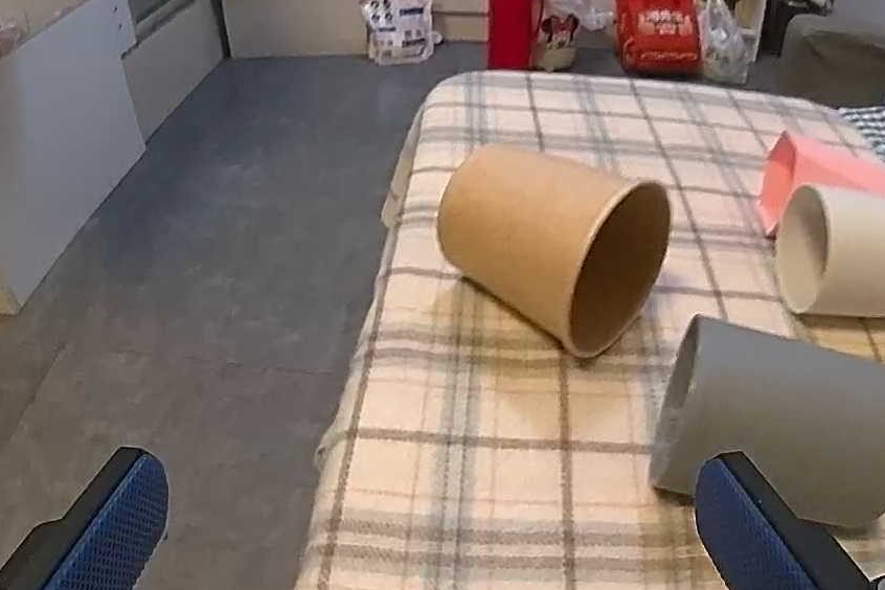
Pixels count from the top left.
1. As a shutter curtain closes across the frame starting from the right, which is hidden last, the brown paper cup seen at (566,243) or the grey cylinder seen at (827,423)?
The brown paper cup.
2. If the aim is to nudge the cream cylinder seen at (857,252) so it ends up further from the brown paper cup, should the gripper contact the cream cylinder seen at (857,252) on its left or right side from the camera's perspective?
Left.
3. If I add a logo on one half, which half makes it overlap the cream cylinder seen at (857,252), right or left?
Right.
